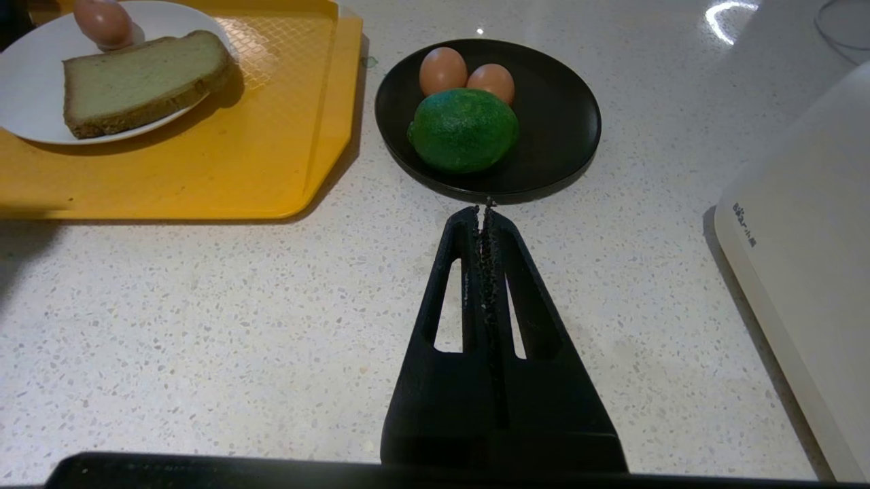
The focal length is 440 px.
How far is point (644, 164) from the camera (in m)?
0.390
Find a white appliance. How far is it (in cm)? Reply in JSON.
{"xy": [792, 209], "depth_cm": 26.6}
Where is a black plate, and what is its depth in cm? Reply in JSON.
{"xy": [548, 158], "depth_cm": 37.3}
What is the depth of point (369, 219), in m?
0.343
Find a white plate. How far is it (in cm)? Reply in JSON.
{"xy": [56, 43], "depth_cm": 41.0}
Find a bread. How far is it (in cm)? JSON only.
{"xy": [134, 83], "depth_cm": 36.7}
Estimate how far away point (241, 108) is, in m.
0.400
